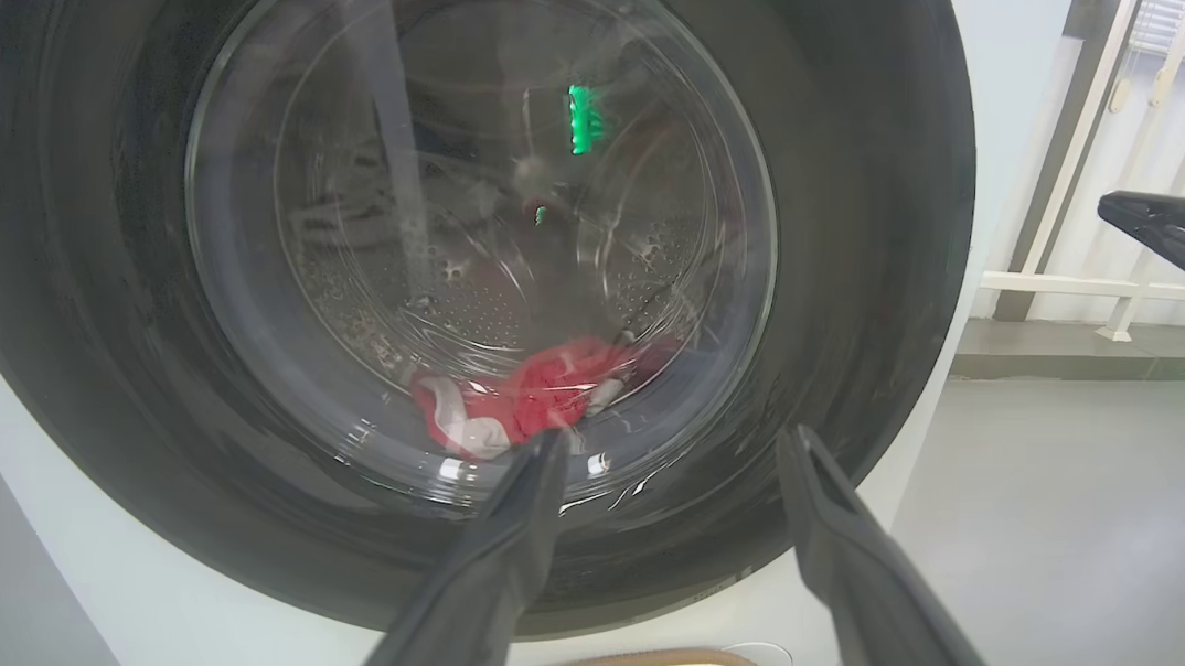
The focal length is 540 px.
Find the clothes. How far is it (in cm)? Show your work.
Pixel: (529, 394)
Edge pixels: (426, 422), (622, 378)
Apparent size = sqrt((622 - 426)^2 + (422 - 378)^2) = 201 px
True size ≈ 14.1 cm
Distance = focal length * true size / apparent size = 540 * 14.1 / 201 = 37.9 cm
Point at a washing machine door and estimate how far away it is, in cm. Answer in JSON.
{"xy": [871, 247], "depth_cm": 27.6}
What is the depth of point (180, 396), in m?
0.266
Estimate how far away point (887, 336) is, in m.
0.295
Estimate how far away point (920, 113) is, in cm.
24.3
